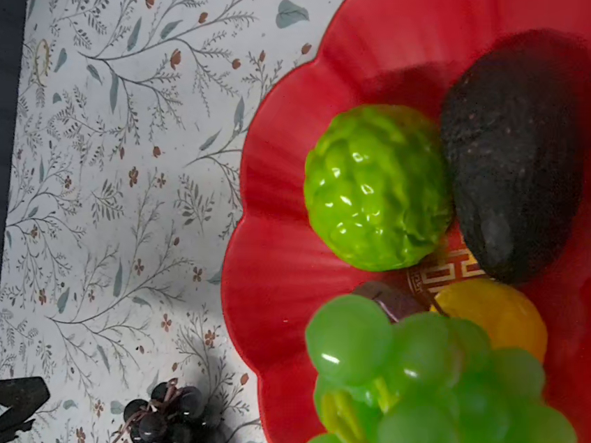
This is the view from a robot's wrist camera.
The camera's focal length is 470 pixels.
Q1. Suppose this photo were printed on window glass so it reads correctly from indoors. Seen from indoors, is the avocado seen at (513, 157) to the left or right of the green bumpy fruit seen at (375, 194)?
A) right
B) left
A1. A) right

Q2. Which arrow key, left or right, moves a cursor on this image from the avocado seen at (513, 157) toward the green bumpy fruit seen at (375, 194)?
A) left
B) right
A2. A) left

